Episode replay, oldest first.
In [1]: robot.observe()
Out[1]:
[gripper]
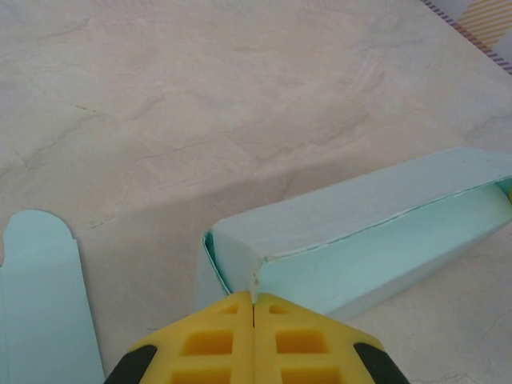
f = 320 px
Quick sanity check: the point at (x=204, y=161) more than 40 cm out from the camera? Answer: no
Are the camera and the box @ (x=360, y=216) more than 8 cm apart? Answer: yes
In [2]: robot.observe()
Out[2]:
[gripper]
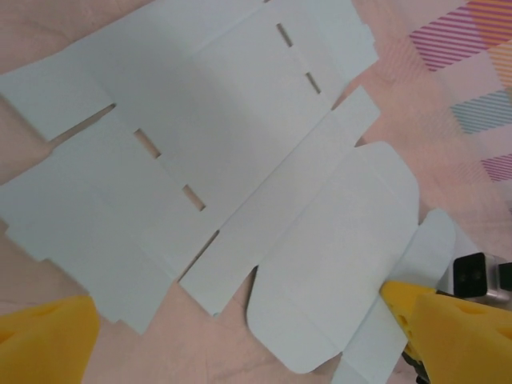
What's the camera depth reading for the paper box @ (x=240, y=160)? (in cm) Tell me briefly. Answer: Roughly 23.9 cm.
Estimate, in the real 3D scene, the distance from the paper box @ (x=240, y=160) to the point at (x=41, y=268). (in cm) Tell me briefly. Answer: Looks like 14.2 cm.
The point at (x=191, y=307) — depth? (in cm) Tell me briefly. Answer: That's 19.7 cm.
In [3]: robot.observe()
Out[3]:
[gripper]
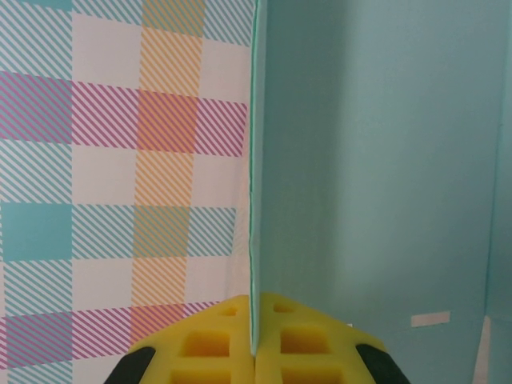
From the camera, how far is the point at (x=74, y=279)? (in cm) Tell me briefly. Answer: Depth: 48.6 cm.
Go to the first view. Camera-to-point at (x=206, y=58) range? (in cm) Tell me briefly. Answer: 33.6 cm.
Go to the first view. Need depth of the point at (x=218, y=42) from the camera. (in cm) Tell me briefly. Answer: Depth: 35.9 cm.
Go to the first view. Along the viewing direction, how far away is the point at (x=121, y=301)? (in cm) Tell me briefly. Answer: Around 18.4 cm.
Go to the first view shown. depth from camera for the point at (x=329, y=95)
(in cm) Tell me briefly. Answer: The point at (x=329, y=95) sits about 34.5 cm away.
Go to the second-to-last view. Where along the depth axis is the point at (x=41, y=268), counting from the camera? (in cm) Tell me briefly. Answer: I'd estimate 15.0 cm.
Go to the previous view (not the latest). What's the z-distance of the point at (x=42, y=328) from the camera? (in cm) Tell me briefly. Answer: The camera is 7.1 cm from the point at (x=42, y=328).
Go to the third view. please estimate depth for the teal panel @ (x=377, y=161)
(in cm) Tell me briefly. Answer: 13.4 cm from the camera.
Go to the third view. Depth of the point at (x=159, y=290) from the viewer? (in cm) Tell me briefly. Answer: Around 53.2 cm.
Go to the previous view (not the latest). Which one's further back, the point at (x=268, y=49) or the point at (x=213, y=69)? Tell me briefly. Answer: The point at (x=268, y=49), by depth.
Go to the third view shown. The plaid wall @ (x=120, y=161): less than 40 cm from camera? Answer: no
